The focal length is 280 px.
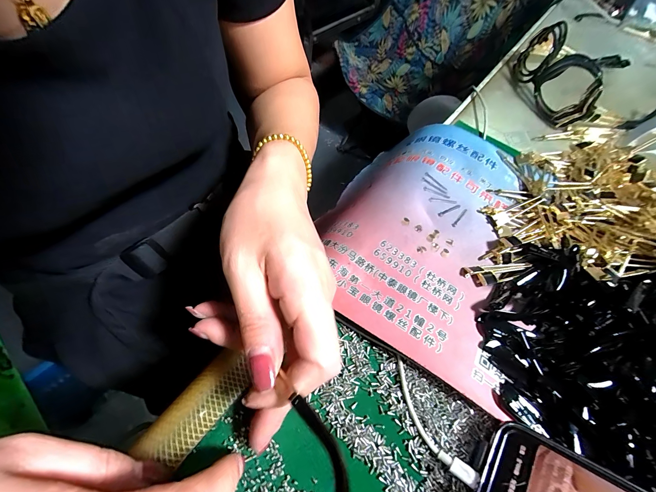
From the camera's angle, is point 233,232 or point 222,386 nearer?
point 233,232

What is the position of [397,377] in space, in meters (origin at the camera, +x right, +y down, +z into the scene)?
(0.047, 0.090, 0.192)

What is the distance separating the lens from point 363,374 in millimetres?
191

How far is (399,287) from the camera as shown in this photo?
221mm

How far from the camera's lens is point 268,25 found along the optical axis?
24.5 centimetres

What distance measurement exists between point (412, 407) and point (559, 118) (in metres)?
0.369

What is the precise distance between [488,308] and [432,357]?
66 mm

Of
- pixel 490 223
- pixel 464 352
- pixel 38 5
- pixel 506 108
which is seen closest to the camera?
pixel 38 5

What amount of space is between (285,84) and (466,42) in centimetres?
106.8

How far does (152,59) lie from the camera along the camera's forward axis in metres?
0.174

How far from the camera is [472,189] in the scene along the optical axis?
272mm

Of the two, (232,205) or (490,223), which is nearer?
(232,205)

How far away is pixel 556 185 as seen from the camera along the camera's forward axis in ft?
0.898

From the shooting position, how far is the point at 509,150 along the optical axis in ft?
1.008

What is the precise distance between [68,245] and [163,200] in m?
0.080

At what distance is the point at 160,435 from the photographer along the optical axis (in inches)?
6.55

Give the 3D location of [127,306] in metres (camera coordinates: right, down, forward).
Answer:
(-0.200, 0.061, 0.279)

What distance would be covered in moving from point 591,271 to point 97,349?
0.471 metres

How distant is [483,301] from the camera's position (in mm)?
221

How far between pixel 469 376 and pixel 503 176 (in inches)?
7.93

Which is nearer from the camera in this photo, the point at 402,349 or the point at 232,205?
the point at 232,205

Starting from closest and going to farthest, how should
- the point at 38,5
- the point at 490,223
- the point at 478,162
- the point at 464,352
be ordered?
1. the point at 38,5
2. the point at 464,352
3. the point at 490,223
4. the point at 478,162

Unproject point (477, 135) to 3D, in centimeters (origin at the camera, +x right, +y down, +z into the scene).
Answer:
(16.3, -12.0, 30.9)
